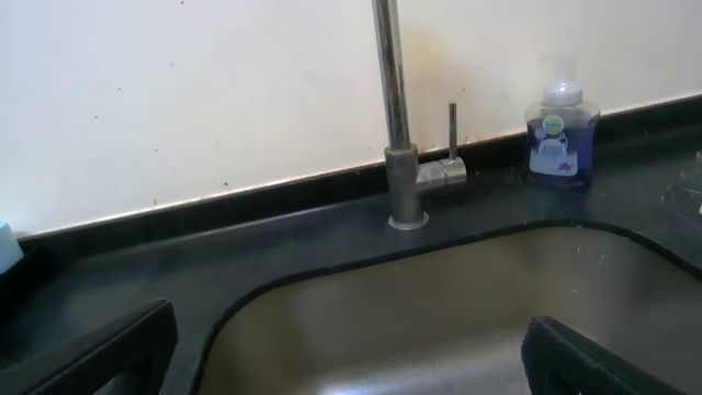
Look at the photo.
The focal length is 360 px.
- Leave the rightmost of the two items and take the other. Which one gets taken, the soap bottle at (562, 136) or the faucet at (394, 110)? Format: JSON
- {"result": "the faucet"}
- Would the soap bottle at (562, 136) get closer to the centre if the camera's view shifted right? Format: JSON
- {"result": "yes"}
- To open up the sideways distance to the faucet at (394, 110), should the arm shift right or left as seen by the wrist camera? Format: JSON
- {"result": "left"}
